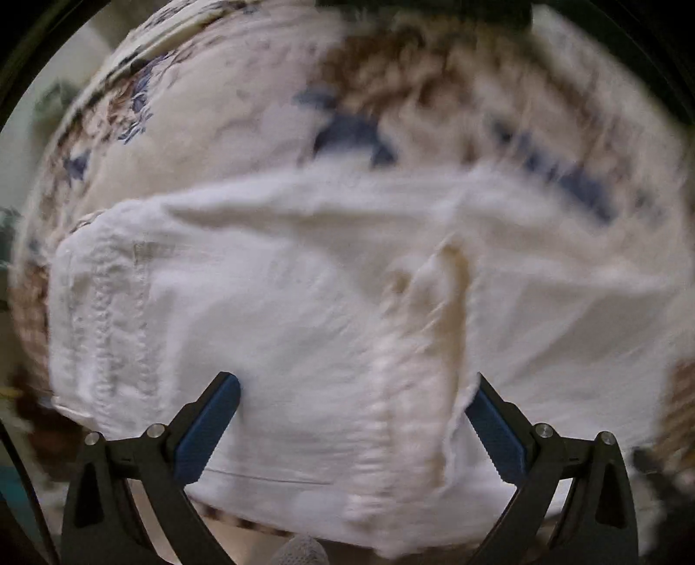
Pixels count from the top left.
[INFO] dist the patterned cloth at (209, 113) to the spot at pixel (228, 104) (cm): 2.5
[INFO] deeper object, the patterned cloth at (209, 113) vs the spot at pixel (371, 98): patterned cloth at (209, 113)
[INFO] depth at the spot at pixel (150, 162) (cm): 21.1
